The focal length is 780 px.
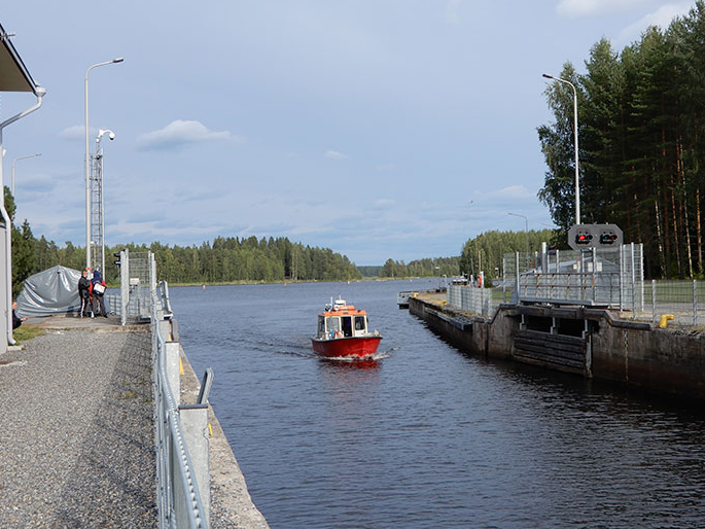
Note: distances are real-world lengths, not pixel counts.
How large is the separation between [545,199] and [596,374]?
36.6 meters

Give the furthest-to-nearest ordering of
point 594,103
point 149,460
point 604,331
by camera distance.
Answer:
point 594,103 > point 604,331 > point 149,460

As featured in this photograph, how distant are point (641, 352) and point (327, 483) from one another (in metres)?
12.1

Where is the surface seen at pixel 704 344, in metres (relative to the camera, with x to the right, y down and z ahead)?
(8.52, 1.93, 18.79)

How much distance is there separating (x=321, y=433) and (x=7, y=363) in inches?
281

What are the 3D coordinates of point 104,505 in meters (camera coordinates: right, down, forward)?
(-2.19, 2.13, 6.96)

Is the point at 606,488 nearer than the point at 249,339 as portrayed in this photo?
Yes

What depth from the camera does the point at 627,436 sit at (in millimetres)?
16650

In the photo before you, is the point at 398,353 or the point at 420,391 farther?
the point at 398,353

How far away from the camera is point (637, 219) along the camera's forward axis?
52.7 meters

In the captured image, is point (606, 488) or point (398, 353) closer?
point (606, 488)

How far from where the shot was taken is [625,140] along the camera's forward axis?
54.6m

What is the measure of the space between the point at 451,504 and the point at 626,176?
4542cm

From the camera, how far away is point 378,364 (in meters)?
32.4

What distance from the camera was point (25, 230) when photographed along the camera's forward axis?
4276cm

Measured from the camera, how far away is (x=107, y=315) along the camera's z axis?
1322 inches

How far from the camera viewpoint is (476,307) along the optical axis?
4019 centimetres

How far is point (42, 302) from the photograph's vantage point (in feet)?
123

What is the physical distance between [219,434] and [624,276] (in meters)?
17.5

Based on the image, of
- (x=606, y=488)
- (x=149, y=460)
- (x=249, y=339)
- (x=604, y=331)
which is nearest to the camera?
(x=149, y=460)

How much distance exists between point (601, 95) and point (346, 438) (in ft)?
150

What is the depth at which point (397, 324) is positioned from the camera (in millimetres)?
59082

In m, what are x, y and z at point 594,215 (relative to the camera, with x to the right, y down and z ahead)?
(18.31, -3.70, 58.78)
